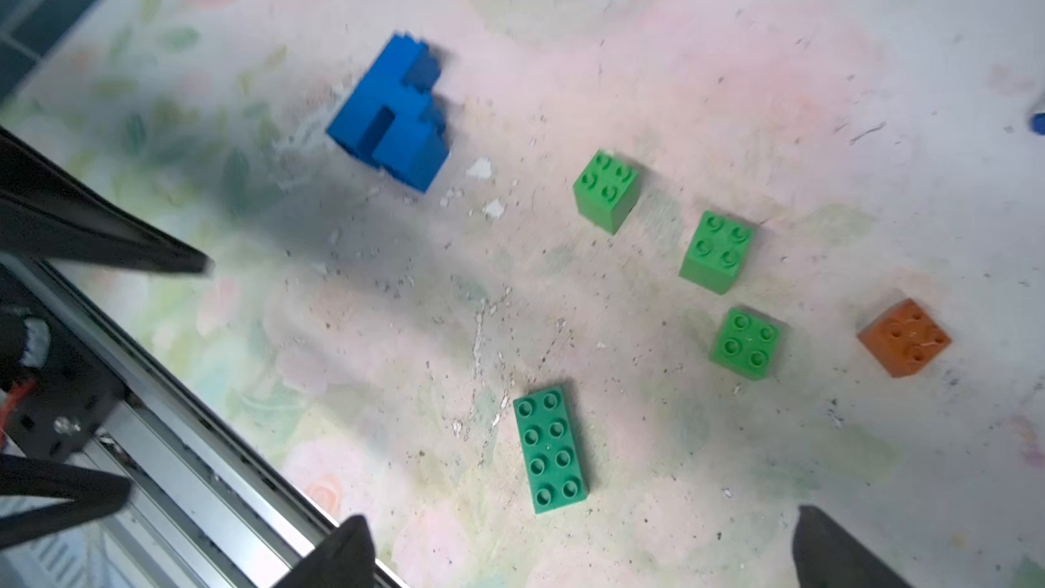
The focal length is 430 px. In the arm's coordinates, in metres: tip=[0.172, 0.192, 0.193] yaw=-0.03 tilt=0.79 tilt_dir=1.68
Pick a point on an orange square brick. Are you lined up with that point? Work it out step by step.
Orange square brick: at (902, 338)
Going straight down, the gripper lands at: (614, 467)
Error right in the image ≈ 0.170 m
Error up in the image ≈ 0.069 m
Image right, in the arm's axes = (cos(yaw), sin(yaw)) = (cos(-0.03), sin(-0.03)) = (1.000, -0.030)
Image up, in the arm's axes = (-sin(yaw), cos(yaw)) = (0.030, 1.000)
Move = error right × image right + error up × image up = 0.170 × (1.000, -0.030) + 0.069 × (0.030, 1.000) = (0.172, 0.064) m
New position = tip + move = (0.172, 0.192) + (0.172, 0.064) = (0.344, 0.256) m
Length of the move = √(0.172² + 0.064²) = 0.184 m
Lined up (within 0.02 m)? 0.184 ≥ 0.02, so no
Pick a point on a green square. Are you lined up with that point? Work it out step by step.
Green square: at (606, 185)
Going straight down, the gripper lands at: (614, 467)
Error right in the image ≈ 0.000 m
Error up in the image ≈ 0.162 m
Image right, in the arm's axes = (cos(yaw), sin(yaw)) = (cos(-0.03), sin(-0.03)) = (1.000, -0.030)
Image up, in the arm's axes = (-sin(yaw), cos(yaw)) = (0.030, 1.000)
Move = error right × image right + error up × image up = 0.000 × (1.000, -0.030) + 0.162 × (0.030, 1.000) = (0.005, 0.162) m
New position = tip + move = (0.172, 0.192) + (0.005, 0.162) = (0.177, 0.354) m
Length of the move = √(0.005² + 0.162²) = 0.162 m
Lined up (within 0.02 m)? 0.162 ≥ 0.02, so no
